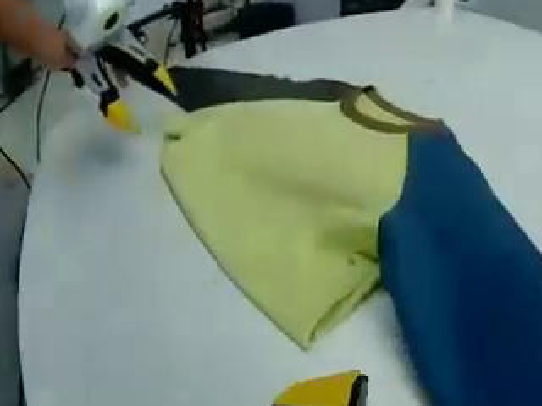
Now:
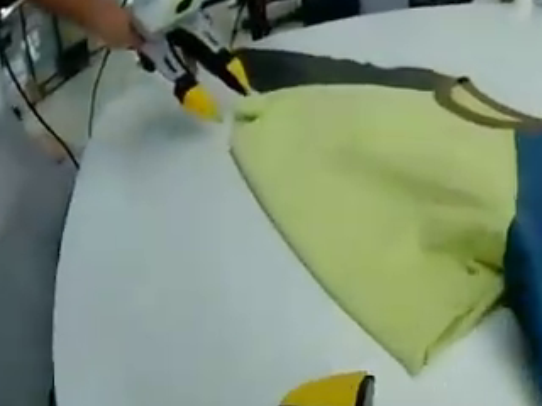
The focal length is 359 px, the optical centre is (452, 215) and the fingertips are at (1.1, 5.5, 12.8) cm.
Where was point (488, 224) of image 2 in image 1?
[367, 220]
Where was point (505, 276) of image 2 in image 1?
[381, 264]
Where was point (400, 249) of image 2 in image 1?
[298, 247]
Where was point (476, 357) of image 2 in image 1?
[358, 336]
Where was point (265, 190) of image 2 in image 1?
[188, 203]
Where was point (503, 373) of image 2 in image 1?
[382, 349]
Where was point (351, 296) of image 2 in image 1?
[257, 290]
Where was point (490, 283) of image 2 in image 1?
[367, 271]
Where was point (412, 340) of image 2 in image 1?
[304, 324]
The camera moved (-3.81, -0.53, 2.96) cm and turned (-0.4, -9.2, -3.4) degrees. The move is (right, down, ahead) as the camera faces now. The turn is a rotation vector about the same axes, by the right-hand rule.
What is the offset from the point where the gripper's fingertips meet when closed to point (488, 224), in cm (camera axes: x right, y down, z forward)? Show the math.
In image 1: (367, 220)
Lens distortion: small
Without the rotation = (367, 220) rotated by (0.4, 9.2, 3.4) degrees = (426, 214)
Disparity in x = 426 - 488 = -62 px
Pixels from centre = 426 - 452 = -26 px
Depth = (focal length * move right - pixels from centre * move ahead) / disparity = (359 * (-3.81) - (-26) * 2.96) / (-62) = (-1367.79 - (-76.96)) / (-62) = -1290.83 / (-62) = 20.8 cm
Right of the camera = (x - centre x) * depth / focal length = (488 - 452) * 20.8 / 359 = 2.1 cm
Down from the camera = (y - centre y) * depth / focal length = (224 - 215) * 20.8 / 359 = 0.5 cm
Offset = (right, down, depth) - fingertips = (2.1, 0.5, 20.8) - (1.1, 5.5, 12.8) = (1.0, -5.0, 8.0) cm
Between the fingers? no
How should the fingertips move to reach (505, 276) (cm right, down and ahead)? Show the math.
In image 1: (381, 264)
Lens distortion: small
Without the rotation = (381, 264) rotated by (0.4, 9.2, 3.4) degrees = (437, 258)
Disparity in x = 437 - 505 = -68 px
Pixels from centre = 437 - 452 = -15 px
Depth = (focal length * move right - pixels from centre * move ahead) / disparity = (359 * (-3.81) - (-15) * 2.96) / (-68) = (-1367.79 - (-44.4)) / (-68) = -1323.39 / (-68) = 19.5 cm
Right of the camera = (x - centre x) * depth / focal length = (505 - 452) * 19.5 / 359 = 2.9 cm
Down from the camera = (y - centre y) * depth / focal length = (276 - 215) * 19.5 / 359 = 3.3 cm
Offset = (right, down, depth) - fingertips = (2.9, 3.3, 19.5) - (1.1, 5.5, 12.8) = (1.8, -2.2, 6.7) cm
Between the fingers? no
